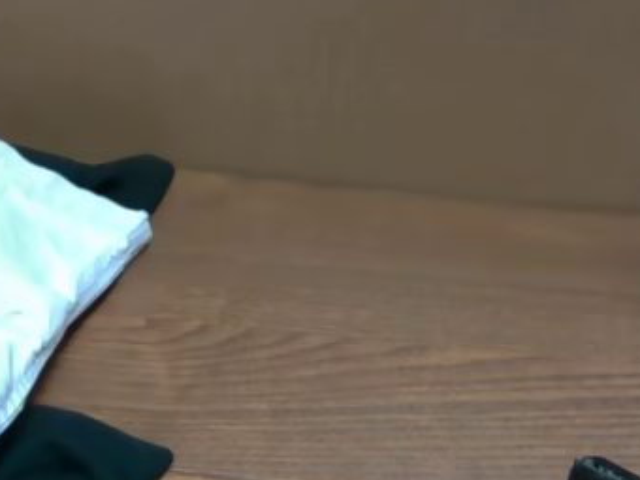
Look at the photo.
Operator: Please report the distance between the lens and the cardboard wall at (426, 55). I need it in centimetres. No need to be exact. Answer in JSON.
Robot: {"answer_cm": 56}
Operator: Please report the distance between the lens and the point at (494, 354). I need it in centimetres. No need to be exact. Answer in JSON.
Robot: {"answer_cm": 41}
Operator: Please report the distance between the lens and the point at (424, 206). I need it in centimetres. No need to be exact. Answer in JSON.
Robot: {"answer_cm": 61}
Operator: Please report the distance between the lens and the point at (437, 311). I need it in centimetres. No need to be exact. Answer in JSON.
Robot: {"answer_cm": 45}
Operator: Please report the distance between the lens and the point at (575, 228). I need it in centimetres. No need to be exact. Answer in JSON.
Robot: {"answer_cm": 61}
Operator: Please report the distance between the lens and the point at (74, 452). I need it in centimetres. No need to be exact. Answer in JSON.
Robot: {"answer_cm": 27}
